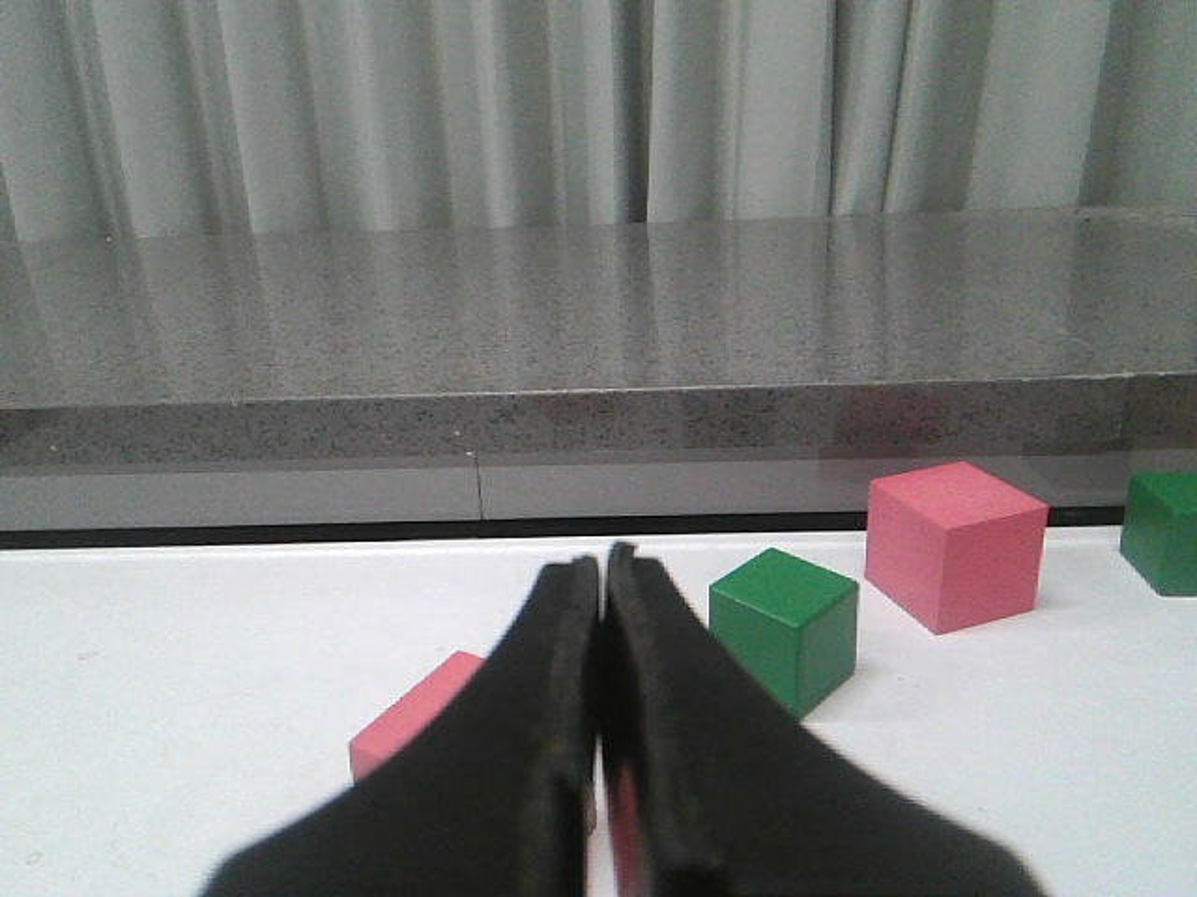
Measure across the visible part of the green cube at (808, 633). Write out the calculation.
Actual size: about 6.9 cm
Opposite edges: (740, 565), (850, 675)
Size in pixels = sqrt((850 - 740)^2 + (675 - 565)^2) = 156 px
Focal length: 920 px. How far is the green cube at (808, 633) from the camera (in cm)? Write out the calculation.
Distance from the camera = focal length * actual size / size in pixels = 920 * 6.9 / 156 = 40.7 cm
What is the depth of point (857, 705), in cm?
41.0
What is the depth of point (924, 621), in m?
0.462
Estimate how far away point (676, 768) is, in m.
0.067
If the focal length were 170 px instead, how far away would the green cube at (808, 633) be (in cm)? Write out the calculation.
Distance from the camera = focal length * actual size / size in pixels = 170 * 6.9 / 156 = 7.5 cm
